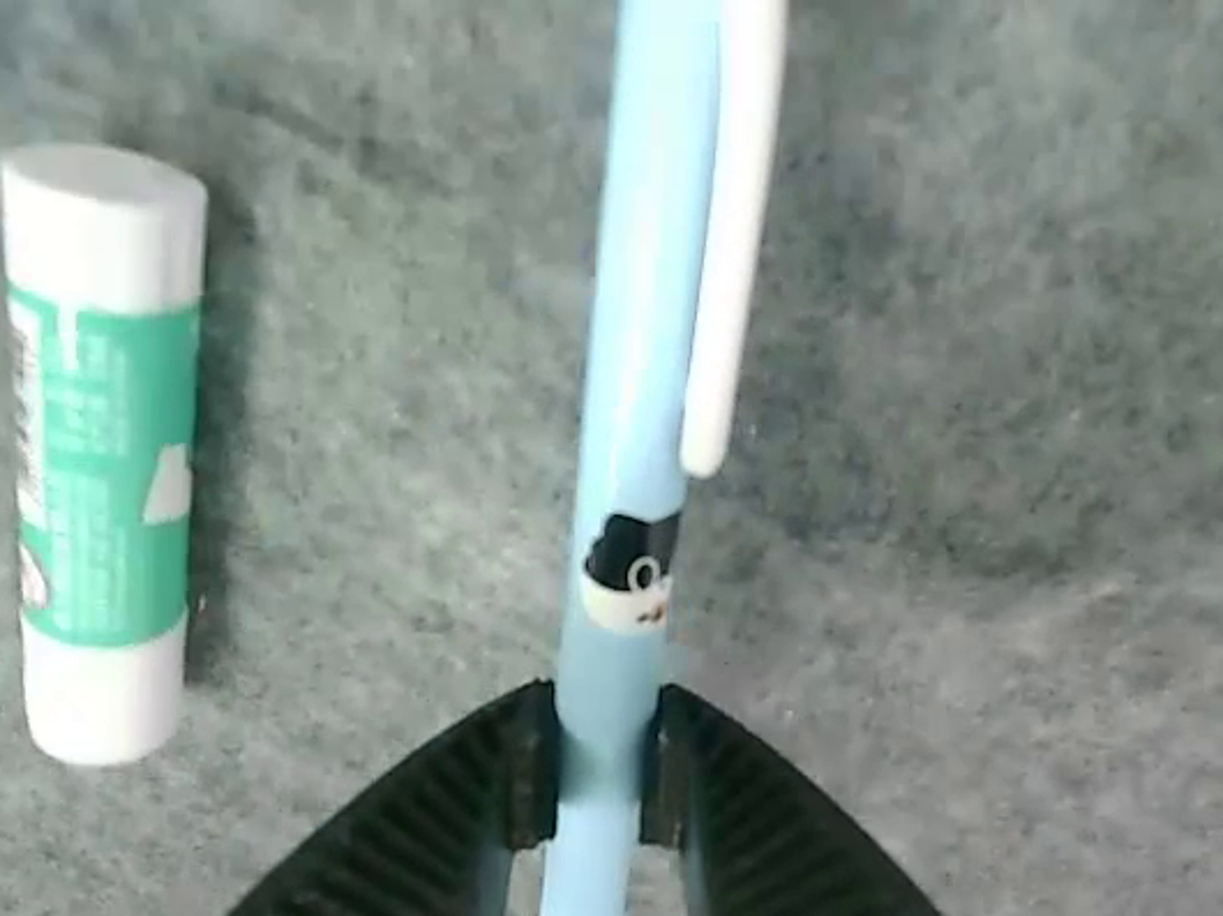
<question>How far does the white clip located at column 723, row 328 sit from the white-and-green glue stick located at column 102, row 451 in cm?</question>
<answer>8.2 cm</answer>
